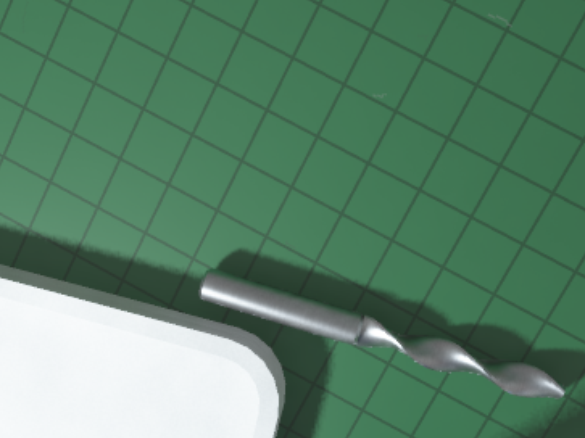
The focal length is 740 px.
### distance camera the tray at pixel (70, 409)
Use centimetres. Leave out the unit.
22.8

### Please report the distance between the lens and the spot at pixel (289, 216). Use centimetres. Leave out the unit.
21.5

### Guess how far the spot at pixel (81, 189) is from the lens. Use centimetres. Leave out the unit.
22.3

